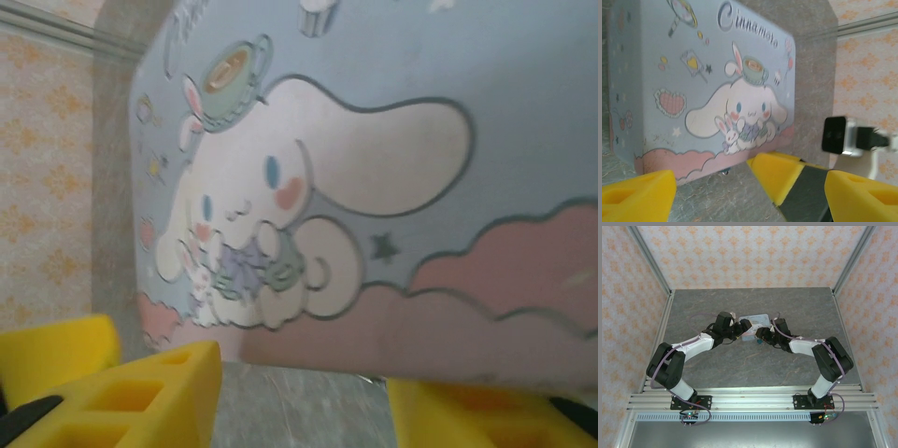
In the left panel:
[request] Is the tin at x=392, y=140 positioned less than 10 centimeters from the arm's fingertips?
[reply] Yes
